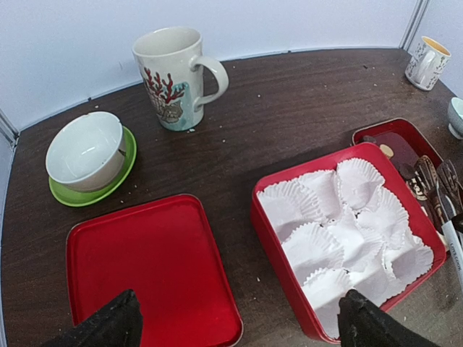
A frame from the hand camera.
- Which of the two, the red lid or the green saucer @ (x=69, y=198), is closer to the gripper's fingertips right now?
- The red lid
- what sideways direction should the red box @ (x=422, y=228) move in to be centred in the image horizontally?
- Left
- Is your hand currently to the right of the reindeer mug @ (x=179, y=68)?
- Yes
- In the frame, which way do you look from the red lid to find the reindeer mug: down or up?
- Up
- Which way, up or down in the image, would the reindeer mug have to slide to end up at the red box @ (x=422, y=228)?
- Down
